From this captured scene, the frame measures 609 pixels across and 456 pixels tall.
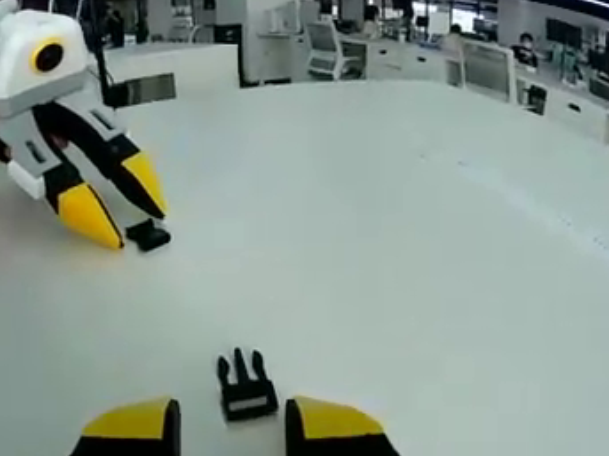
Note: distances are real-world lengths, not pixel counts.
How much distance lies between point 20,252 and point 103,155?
9.2cm

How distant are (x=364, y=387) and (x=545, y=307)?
4.96 inches

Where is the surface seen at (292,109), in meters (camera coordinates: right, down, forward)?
(-0.014, -0.174, 0.532)

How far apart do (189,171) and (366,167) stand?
160 millimetres

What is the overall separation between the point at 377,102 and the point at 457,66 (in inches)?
79.92

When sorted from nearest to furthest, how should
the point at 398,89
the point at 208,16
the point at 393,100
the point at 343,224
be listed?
the point at 343,224 → the point at 393,100 → the point at 398,89 → the point at 208,16

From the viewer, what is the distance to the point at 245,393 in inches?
5.05

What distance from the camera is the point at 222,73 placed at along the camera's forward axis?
1.949 m

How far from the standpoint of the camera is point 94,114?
0.242 meters

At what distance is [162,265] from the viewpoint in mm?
201

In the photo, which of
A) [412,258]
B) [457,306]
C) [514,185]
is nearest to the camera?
[457,306]

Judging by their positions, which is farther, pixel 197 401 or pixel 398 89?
pixel 398 89

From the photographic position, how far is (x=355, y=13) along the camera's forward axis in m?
4.999

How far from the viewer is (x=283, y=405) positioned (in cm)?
13.1

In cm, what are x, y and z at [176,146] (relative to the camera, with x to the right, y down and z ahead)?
(-13.4, -8.9, 37.9)

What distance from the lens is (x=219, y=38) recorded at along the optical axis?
4380 mm

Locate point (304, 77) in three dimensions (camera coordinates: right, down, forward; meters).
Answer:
(0.040, -1.473, 3.484)

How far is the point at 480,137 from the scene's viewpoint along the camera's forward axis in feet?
1.541

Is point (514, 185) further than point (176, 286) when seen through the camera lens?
Yes

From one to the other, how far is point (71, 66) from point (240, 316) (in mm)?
214

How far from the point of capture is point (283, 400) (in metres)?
0.133

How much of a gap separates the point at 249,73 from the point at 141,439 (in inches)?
180.86

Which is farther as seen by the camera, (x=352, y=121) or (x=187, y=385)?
(x=352, y=121)
